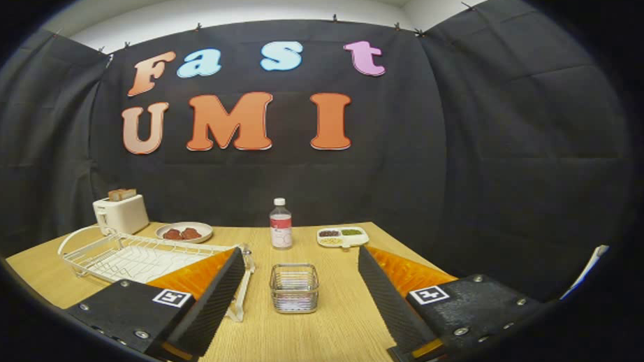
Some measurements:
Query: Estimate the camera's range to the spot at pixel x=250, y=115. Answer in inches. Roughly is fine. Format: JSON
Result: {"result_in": 32}
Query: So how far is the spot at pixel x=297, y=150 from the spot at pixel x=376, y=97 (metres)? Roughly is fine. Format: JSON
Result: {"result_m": 0.42}
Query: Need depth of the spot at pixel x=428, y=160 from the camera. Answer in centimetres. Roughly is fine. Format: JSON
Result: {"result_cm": 89}
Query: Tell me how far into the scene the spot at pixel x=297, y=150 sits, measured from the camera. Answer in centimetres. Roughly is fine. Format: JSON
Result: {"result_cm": 84}
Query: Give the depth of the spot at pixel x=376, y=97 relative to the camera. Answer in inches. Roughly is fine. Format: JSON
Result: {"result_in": 34}
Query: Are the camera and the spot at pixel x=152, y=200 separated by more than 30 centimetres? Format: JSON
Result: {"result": true}
